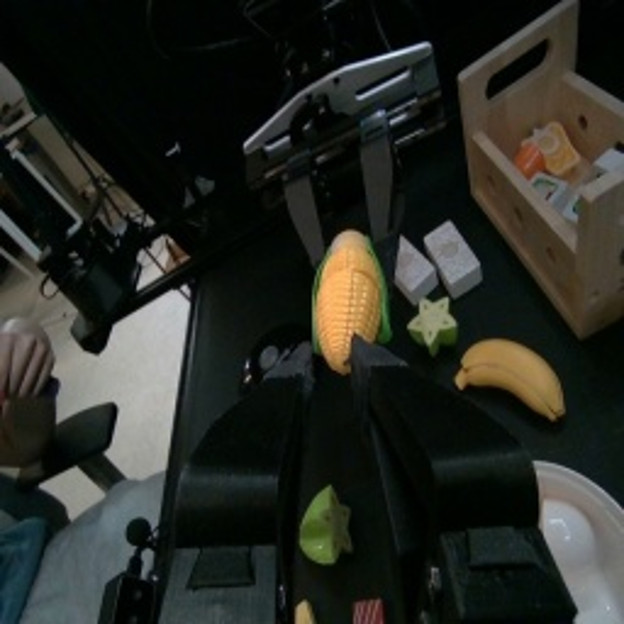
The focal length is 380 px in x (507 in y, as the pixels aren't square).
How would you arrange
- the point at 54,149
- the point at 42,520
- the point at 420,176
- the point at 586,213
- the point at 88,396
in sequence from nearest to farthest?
the point at 586,213 → the point at 420,176 → the point at 42,520 → the point at 88,396 → the point at 54,149

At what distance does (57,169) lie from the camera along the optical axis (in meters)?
3.335

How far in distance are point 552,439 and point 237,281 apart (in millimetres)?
496

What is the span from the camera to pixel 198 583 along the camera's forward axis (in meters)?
0.068

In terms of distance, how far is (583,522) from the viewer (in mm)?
261

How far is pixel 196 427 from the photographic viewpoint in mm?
528

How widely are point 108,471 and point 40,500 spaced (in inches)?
5.44

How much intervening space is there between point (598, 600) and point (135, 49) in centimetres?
85.2

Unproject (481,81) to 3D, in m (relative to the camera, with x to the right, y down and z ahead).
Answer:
(0.187, -0.191, 0.417)

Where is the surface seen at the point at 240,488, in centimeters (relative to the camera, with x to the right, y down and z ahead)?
(-1.3, 2.5, 7.2)

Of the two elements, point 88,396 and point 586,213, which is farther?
point 88,396

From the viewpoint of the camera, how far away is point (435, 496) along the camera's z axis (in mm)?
72

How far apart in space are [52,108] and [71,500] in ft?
5.102

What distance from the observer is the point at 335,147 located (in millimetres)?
300

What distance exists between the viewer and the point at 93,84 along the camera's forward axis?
74.5 cm

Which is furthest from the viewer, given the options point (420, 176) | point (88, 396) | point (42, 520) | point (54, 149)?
point (54, 149)

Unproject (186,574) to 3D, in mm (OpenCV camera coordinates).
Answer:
(-23, 35, 69)

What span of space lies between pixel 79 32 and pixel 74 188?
3252 millimetres

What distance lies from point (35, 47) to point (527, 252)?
87.2 centimetres

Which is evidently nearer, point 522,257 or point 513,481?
point 513,481

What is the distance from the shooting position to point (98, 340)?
766 mm

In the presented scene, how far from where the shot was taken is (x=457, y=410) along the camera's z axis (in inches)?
3.49
